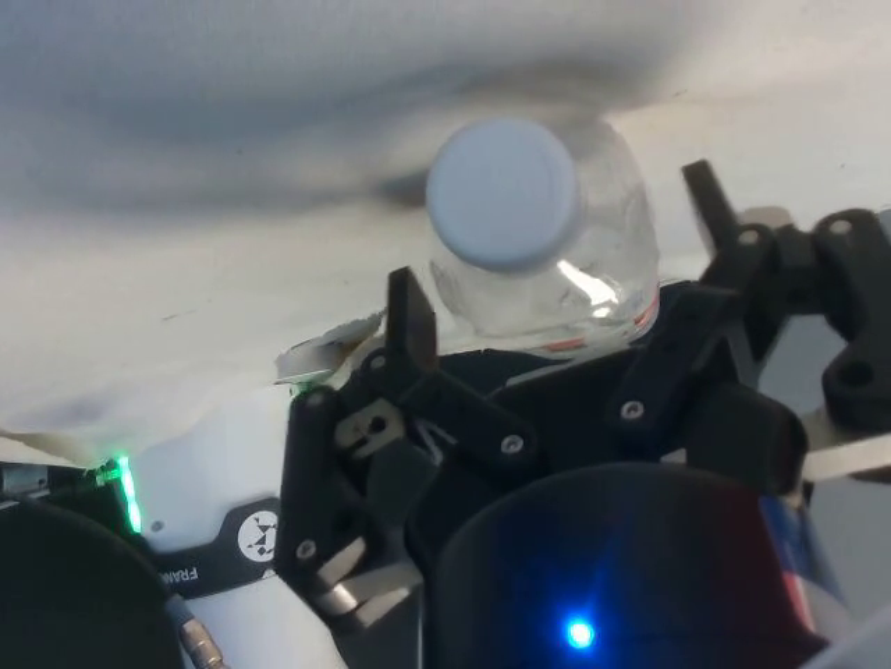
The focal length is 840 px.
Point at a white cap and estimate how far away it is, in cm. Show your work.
Location: (503, 184)
Edge pixels: (429, 210), (577, 180)
Apparent size = √((577 - 429)² + (210 - 180)²) = 151 px
True size ≈ 3.1 cm
Distance from the camera = focal length · true size / apparent size = 840 · 3.1 / 151 = 17.2 cm
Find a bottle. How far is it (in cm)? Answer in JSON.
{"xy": [546, 258], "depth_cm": 17.6}
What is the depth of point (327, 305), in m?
0.46
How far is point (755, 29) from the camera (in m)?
0.21
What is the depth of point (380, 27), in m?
0.16
